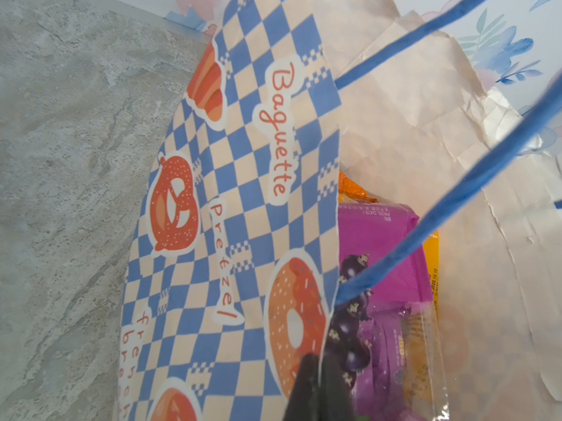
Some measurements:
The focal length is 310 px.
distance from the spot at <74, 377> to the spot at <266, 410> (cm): 22
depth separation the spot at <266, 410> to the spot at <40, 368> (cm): 15
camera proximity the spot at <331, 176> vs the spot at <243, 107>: spot at <331, 176>
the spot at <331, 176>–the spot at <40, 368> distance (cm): 28
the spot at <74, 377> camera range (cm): 27
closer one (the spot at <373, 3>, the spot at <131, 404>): spot at <373, 3>
